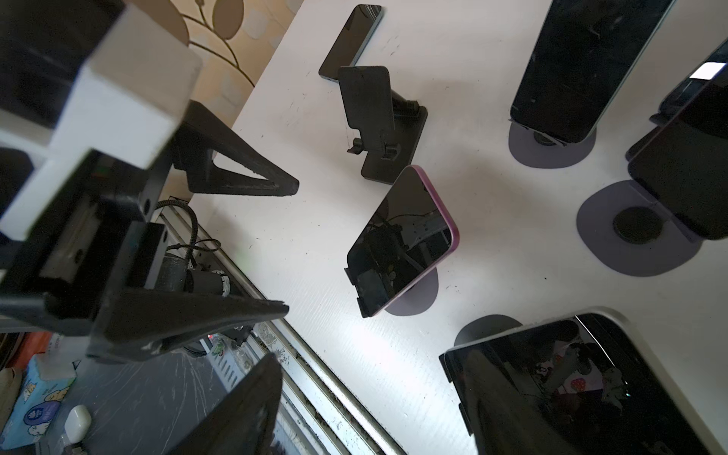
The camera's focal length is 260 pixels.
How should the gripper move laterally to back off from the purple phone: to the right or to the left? left
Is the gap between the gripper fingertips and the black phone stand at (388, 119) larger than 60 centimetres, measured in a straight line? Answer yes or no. No.
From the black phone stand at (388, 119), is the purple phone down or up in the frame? down
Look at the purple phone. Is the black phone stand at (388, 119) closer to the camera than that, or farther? farther
